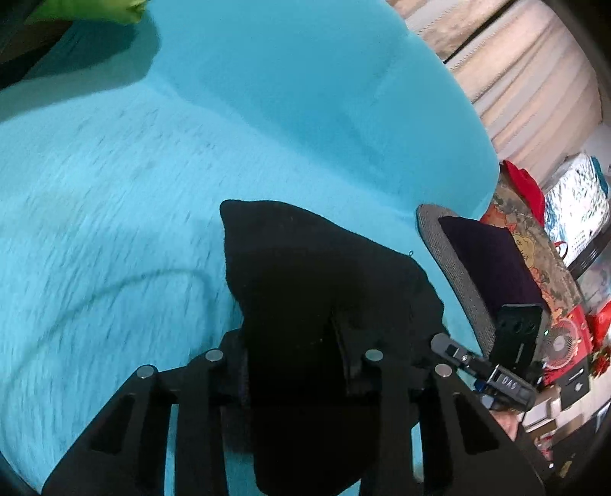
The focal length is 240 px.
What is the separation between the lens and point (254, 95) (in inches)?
15.88

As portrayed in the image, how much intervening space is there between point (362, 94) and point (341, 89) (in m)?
0.054

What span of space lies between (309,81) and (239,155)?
0.881ft

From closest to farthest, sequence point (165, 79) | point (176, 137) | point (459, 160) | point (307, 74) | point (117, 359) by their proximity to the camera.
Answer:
1. point (117, 359)
2. point (176, 137)
3. point (165, 79)
4. point (307, 74)
5. point (459, 160)

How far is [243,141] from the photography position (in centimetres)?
35.3

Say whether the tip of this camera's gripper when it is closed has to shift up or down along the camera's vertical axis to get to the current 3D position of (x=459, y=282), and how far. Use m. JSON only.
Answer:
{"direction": "down", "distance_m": 0.062}

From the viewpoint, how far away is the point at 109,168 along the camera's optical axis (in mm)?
159

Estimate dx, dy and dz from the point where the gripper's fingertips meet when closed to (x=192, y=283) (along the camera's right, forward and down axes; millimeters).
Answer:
(-70, 22, -11)

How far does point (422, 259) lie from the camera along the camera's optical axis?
547 mm

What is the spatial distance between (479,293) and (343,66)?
0.686 m

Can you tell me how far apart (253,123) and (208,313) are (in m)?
0.420

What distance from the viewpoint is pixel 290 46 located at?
0.348 meters

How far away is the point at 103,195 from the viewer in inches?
5.57

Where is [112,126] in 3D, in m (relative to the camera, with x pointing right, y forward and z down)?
(-0.217, 0.189, -0.147)

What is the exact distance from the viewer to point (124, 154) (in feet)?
0.591

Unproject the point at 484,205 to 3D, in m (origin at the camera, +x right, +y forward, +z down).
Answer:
(0.860, 0.796, -0.199)

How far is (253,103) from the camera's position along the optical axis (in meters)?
0.414

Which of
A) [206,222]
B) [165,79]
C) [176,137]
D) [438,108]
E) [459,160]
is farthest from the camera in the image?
[459,160]

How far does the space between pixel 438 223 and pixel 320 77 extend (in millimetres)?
568

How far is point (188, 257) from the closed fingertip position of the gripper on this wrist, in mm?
89

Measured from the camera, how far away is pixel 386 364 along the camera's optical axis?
0.069 m

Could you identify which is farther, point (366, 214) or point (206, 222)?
point (366, 214)

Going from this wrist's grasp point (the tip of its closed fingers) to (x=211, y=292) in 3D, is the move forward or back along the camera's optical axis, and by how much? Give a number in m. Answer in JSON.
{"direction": "forward", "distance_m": 0.028}

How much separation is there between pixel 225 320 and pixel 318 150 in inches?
18.40

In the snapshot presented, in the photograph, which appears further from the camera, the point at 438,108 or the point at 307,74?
the point at 438,108

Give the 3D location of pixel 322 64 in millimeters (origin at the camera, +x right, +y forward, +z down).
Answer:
(60, 387, -395)

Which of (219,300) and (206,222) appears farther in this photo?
(206,222)
